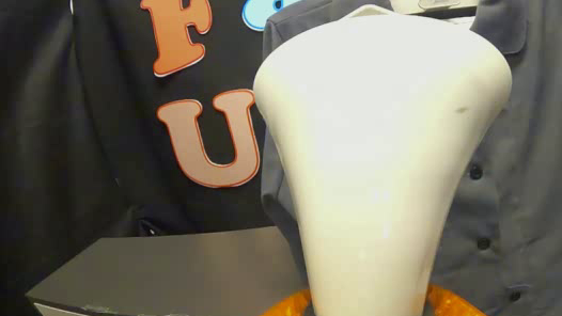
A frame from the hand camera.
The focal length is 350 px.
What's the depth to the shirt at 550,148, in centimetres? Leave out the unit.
31
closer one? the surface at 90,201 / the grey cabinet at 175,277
grey cabinet at 175,277
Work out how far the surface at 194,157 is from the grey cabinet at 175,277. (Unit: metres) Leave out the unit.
0.61
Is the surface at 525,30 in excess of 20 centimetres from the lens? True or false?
True
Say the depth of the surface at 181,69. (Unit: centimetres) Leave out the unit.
104
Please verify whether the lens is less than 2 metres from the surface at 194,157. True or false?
True
